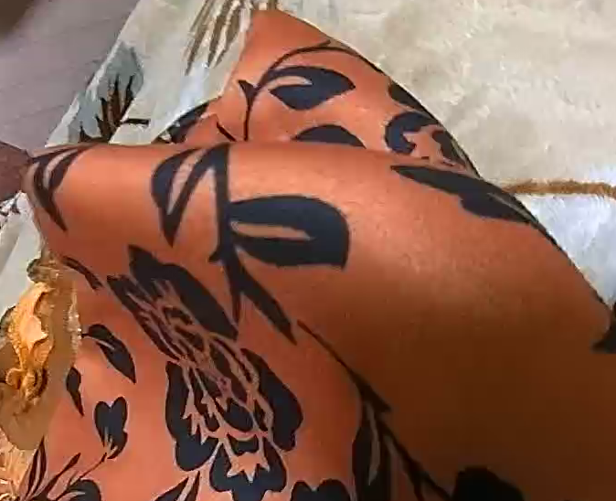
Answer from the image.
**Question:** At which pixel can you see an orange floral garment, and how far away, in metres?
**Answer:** (239, 322), 0.105m

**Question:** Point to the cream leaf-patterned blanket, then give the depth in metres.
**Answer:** (559, 29), 0.118m

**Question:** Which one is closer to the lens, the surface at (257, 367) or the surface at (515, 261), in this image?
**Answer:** The surface at (515, 261) is in front.

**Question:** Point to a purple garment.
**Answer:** The camera can't see the purple garment from here.

